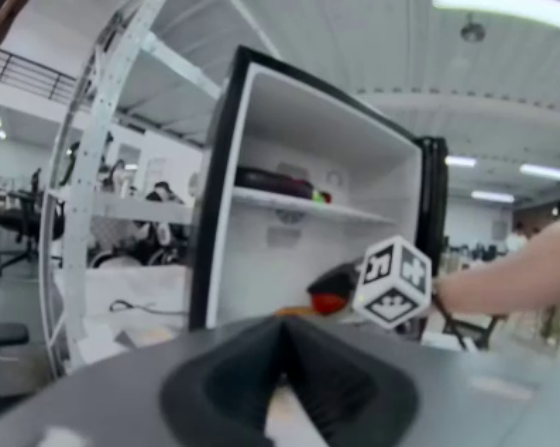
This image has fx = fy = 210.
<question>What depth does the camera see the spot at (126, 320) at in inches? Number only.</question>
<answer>15.9</answer>
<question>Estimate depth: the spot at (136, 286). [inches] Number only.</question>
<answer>30.5</answer>
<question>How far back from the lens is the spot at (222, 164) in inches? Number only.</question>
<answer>8.8</answer>
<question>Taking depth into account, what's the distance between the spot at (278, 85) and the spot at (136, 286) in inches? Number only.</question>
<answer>36.0</answer>
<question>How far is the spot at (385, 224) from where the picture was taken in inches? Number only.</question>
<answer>17.5</answer>
